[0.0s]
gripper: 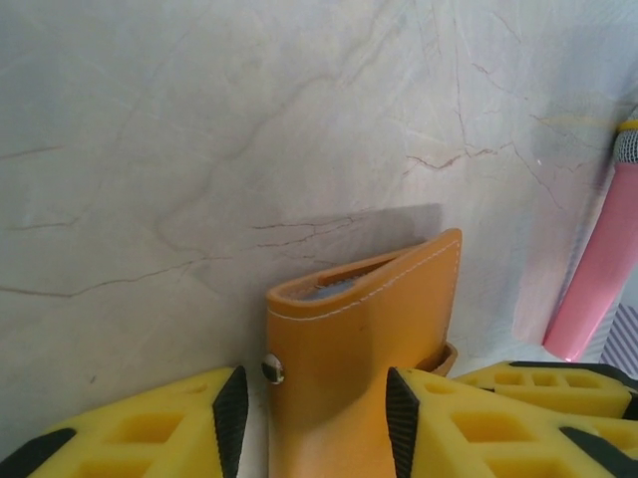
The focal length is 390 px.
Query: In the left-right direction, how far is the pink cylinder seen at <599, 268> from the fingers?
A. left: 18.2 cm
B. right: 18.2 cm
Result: B. right: 18.2 cm
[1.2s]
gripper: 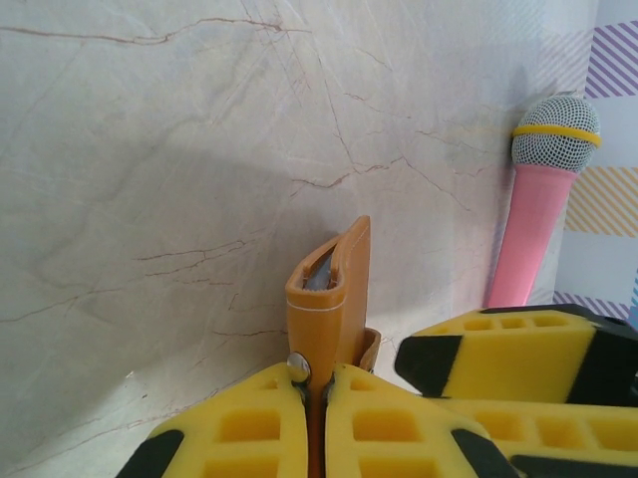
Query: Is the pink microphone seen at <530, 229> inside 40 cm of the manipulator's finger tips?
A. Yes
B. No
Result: A. Yes
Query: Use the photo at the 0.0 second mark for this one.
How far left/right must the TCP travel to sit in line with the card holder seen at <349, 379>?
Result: Right: 0.8 cm.
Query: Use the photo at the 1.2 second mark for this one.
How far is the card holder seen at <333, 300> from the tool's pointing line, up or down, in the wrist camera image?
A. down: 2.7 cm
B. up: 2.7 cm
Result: B. up: 2.7 cm
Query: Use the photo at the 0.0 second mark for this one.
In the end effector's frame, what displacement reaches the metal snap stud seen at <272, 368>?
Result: Left: 1.0 cm, up: 1.1 cm, back: 0.5 cm.
